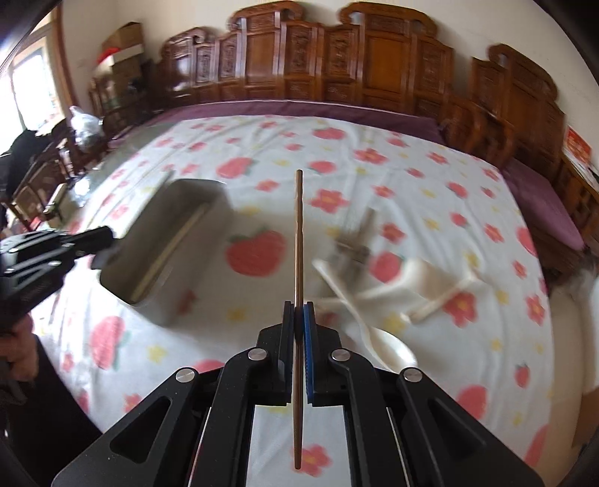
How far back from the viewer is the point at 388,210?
0.332m

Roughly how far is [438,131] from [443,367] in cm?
102.1

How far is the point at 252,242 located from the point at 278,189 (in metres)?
0.118

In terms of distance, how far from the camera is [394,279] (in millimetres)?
260

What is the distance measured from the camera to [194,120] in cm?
68.3

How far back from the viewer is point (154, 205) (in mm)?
304

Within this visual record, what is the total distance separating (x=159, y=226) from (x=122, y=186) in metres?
0.291

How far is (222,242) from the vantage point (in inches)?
12.14

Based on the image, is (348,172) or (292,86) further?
(292,86)

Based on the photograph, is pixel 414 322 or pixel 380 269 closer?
pixel 414 322

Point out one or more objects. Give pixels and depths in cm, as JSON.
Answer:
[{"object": "tray", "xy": [169, 232], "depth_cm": 32.7}]

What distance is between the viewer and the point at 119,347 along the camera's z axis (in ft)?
0.694

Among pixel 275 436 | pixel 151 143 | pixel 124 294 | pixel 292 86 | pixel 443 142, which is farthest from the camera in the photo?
pixel 292 86

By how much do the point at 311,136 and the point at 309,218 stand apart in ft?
0.946

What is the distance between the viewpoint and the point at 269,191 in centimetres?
37.1

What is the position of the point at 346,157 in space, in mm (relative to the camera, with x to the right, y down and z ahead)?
(97, -192, 433)

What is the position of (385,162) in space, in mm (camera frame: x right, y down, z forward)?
(176, -183, 421)

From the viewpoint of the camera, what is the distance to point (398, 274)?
0.263 metres
